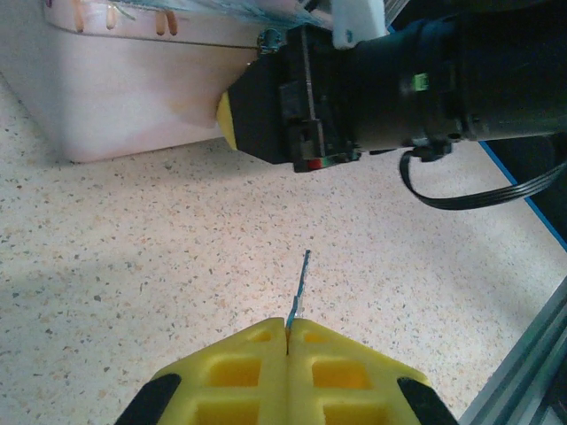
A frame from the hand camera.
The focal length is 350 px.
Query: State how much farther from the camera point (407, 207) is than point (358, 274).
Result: around 0.105 m
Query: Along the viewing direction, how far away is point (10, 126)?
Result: around 0.227 m
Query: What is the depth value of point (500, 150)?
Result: around 0.722 m
